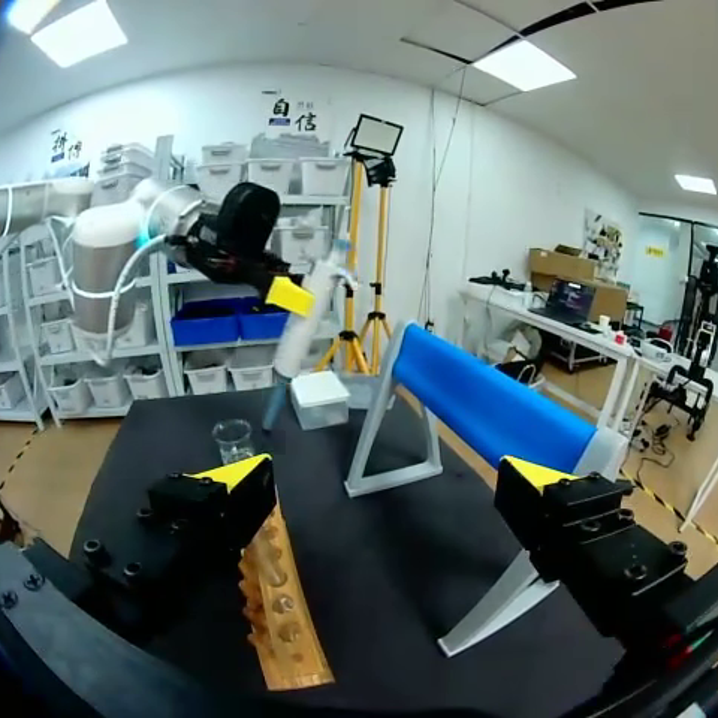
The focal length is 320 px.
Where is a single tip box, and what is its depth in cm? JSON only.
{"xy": [317, 398], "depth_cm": 60.5}
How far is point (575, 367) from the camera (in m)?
3.001
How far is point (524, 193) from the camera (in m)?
2.815
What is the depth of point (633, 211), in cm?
374.0
